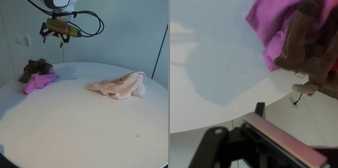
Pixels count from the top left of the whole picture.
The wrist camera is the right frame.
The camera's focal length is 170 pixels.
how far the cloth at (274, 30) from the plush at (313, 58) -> roughly 89 mm
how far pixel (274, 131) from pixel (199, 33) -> roughly 268 mm
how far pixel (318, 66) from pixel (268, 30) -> roughly 111 mm
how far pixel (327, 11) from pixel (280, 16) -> roughly 80 mm
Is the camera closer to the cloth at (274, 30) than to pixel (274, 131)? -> no
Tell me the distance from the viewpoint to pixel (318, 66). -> roughly 290 mm
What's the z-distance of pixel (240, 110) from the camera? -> roughly 477 mm
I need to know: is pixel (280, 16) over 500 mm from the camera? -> no
